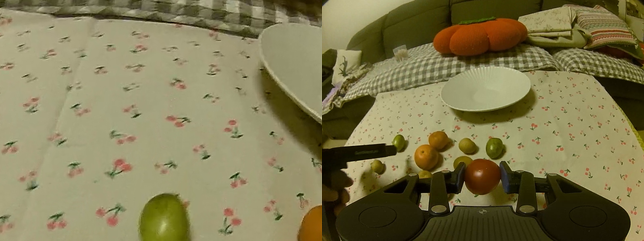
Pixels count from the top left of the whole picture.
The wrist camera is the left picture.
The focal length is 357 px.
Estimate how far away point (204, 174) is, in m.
0.230
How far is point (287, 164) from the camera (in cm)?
23.9
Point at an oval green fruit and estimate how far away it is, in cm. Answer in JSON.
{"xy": [164, 234], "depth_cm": 17.6}
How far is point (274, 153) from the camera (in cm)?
24.4
